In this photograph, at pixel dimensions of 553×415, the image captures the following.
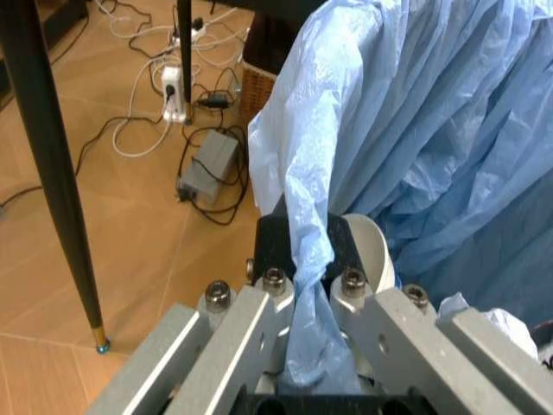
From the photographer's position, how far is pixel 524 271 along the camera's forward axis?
18.6cm

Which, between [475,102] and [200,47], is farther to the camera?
[200,47]

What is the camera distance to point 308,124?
96 mm

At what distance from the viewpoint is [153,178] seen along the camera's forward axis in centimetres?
104.8

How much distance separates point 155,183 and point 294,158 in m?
1.05

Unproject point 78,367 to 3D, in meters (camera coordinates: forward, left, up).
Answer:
(0.708, 0.503, -0.303)

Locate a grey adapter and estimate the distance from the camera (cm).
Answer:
[210, 163], 105.4 cm

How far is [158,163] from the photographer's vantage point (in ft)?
3.57

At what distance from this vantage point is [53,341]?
731 mm

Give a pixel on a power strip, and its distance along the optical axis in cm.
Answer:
(174, 86), 112.0 cm

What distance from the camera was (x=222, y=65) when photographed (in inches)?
57.49

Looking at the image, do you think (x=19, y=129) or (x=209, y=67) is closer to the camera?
(x=19, y=129)

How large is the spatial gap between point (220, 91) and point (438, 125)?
1302mm

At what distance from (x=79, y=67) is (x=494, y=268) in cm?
166.4

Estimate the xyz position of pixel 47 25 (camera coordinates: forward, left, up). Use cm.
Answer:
(139.4, 114.3, 69.5)

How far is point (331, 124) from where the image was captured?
97 millimetres

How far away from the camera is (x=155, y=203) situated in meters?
0.99

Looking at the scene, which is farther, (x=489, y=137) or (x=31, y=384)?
(x=31, y=384)

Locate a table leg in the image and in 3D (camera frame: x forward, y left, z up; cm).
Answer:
(48, 163), at (38.8, 31.7, 4.8)

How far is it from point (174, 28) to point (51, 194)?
1425 mm
